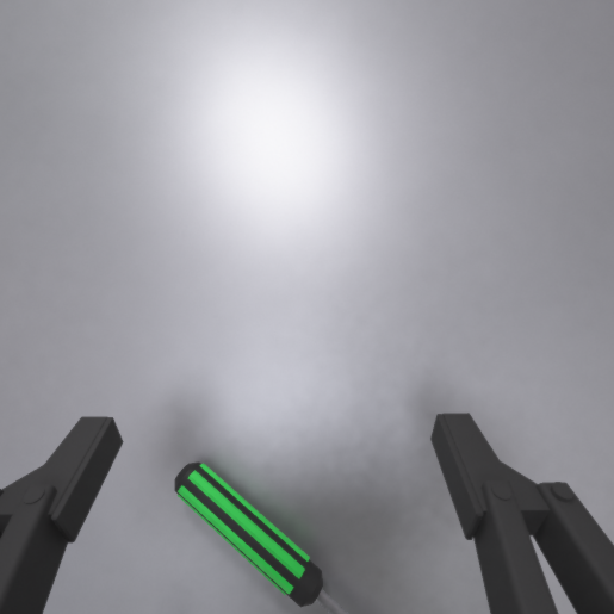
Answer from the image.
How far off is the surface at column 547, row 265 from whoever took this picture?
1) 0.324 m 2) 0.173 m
2) 0.173 m
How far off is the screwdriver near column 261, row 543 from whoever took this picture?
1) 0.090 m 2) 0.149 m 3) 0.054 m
2) 0.149 m
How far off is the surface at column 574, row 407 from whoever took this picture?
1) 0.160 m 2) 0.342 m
1) 0.160 m
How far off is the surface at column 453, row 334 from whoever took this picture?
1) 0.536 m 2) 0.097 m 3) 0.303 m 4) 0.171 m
4) 0.171 m
